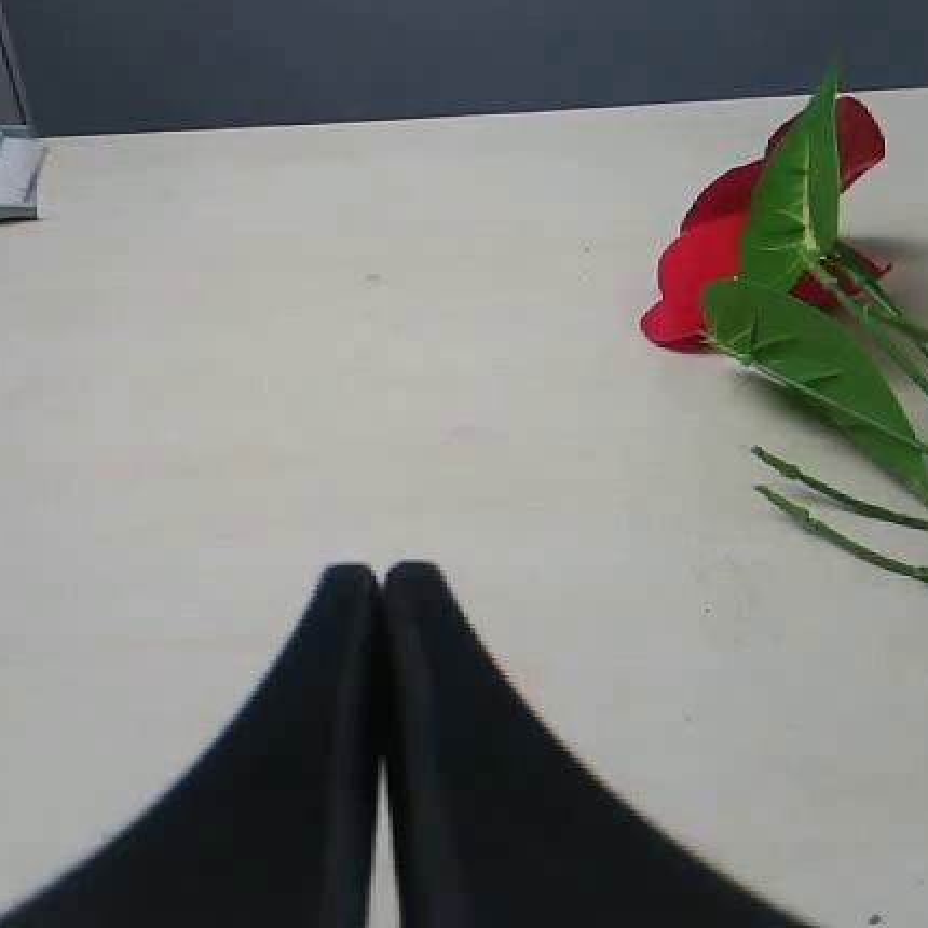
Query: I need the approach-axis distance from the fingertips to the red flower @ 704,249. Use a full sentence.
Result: Measured along the approach axis, the fingertips are short of the red flower @ 704,249 by 12.9 in.
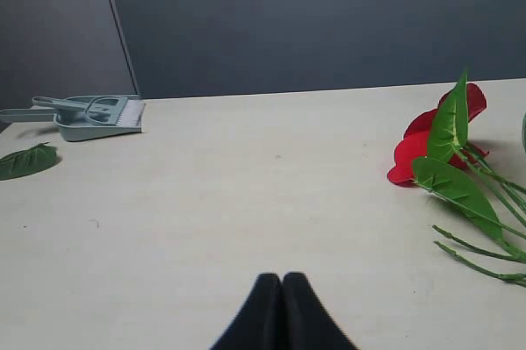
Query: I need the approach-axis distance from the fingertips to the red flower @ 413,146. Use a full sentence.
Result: Measured along the approach axis, the fingertips are short of the red flower @ 413,146 by 12.8 in.
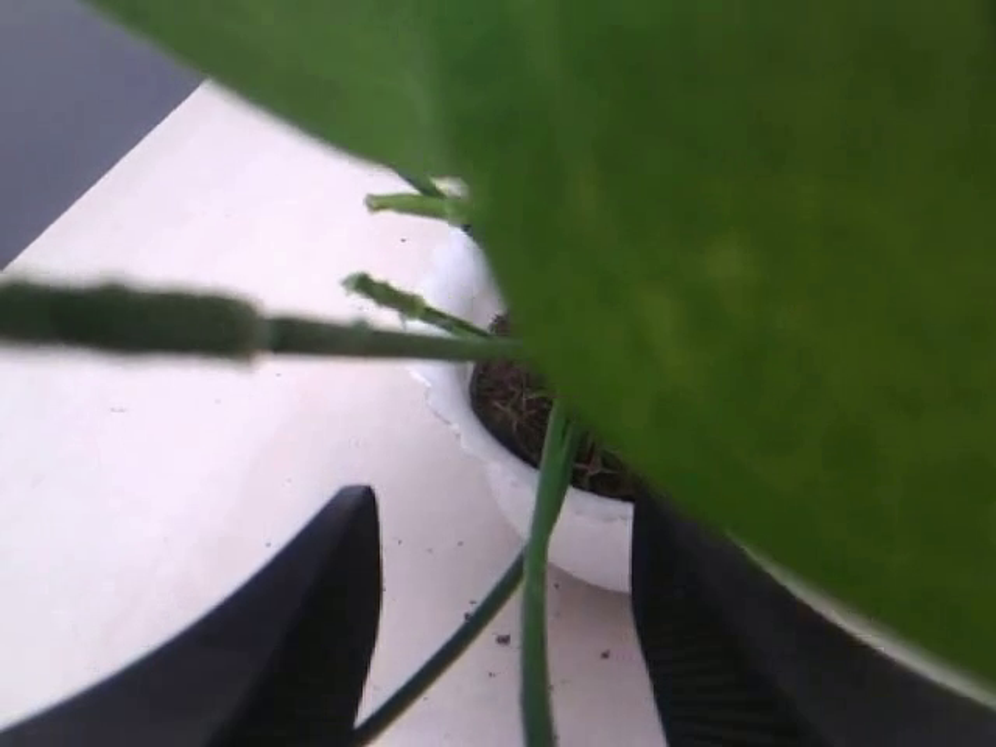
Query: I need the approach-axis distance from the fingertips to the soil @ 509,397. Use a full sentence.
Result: Measured along the approach axis, the fingertips are short of the soil @ 509,397 by 3.3 in.
